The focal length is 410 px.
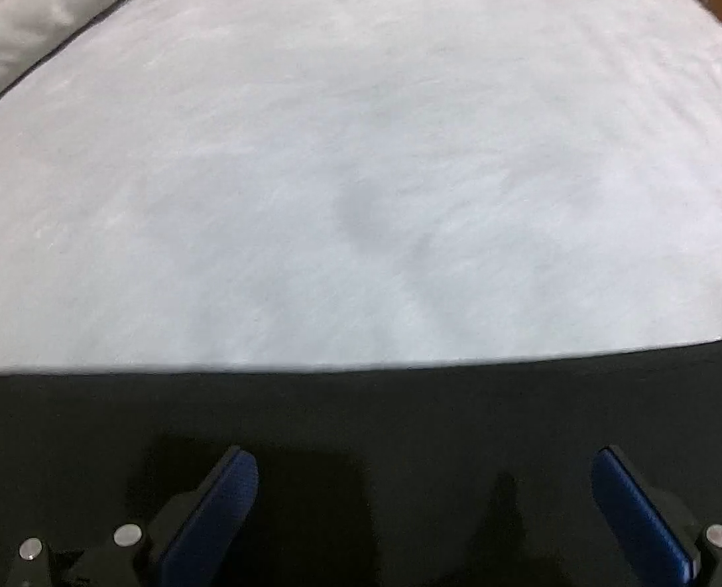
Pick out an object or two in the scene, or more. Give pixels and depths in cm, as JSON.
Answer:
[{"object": "bed", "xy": [389, 169], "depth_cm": 18.4}, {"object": "pants", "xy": [423, 422], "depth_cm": 13.2}]

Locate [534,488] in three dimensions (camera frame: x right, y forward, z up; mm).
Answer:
(58, 120, -67)

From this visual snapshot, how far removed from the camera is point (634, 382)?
13.8cm

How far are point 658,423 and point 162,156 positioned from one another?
0.26 meters

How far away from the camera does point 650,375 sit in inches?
5.47

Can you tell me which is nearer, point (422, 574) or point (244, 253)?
point (422, 574)

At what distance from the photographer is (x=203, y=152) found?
0.19m

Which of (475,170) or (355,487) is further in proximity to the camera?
(475,170)

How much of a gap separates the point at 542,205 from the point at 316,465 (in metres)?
0.15

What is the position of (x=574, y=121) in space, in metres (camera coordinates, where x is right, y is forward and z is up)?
(0.124, 0.209, 0.109)

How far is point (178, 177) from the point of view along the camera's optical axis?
0.591ft

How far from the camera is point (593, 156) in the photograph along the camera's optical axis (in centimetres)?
19.7

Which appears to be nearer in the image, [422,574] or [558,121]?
[422,574]

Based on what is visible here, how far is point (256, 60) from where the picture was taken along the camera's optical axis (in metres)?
0.23

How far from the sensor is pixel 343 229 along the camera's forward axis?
6.59 inches

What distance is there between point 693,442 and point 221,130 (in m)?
0.27

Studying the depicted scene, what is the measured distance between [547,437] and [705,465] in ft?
0.28

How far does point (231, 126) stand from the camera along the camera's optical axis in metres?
0.20
